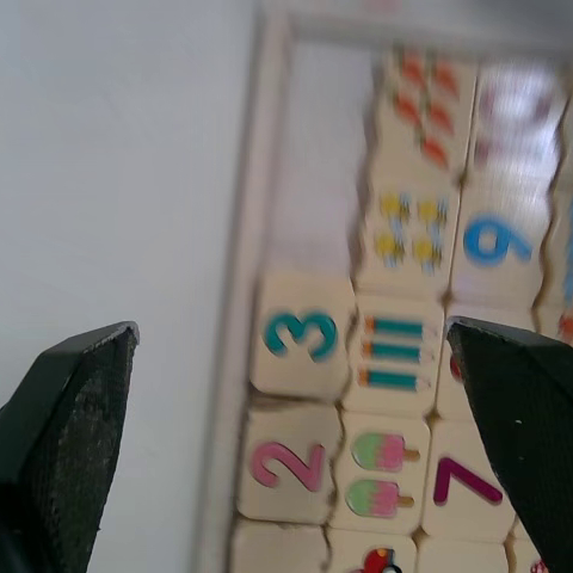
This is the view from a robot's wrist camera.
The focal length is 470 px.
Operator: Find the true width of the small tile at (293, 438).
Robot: Around 0.026 meters.
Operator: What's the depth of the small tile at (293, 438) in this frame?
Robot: Around 0.138 meters.
